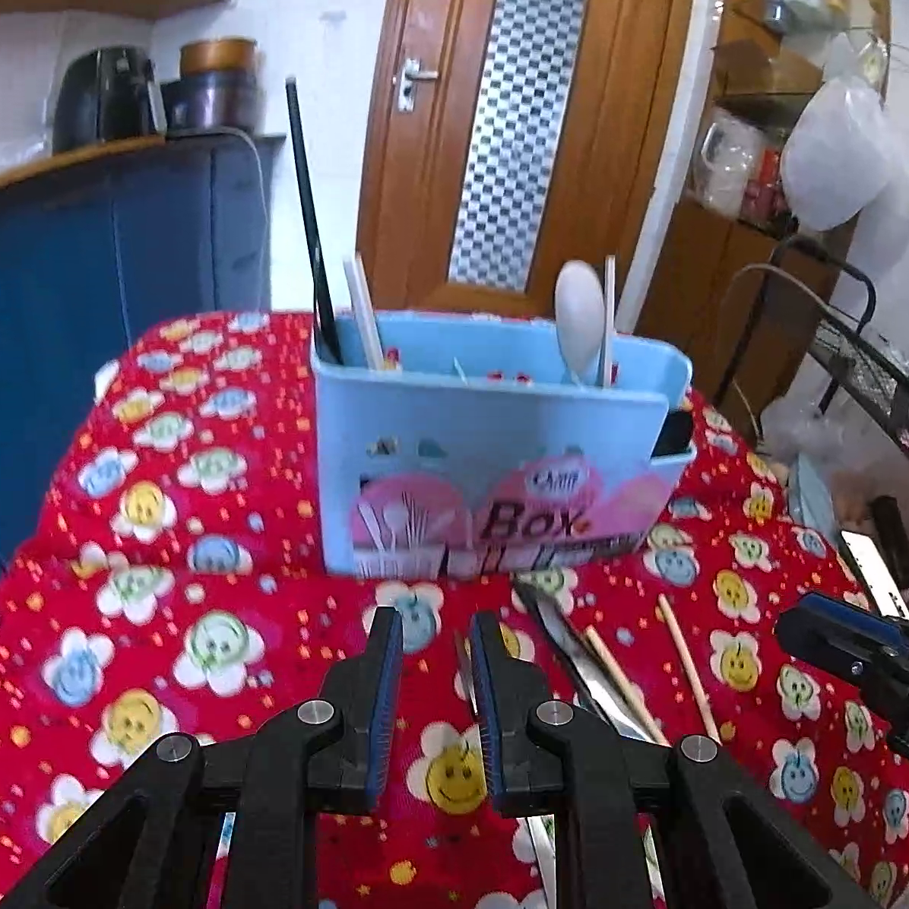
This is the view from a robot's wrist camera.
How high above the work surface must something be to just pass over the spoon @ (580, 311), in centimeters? approx. 13.3 centimeters
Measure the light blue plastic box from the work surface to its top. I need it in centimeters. approx. 10.3 centimeters
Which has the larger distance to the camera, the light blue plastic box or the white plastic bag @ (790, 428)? the white plastic bag
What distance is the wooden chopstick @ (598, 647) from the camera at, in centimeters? approx. 20.6 centimeters
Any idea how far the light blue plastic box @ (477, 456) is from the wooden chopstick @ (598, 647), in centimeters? approx. 10.8 centimeters
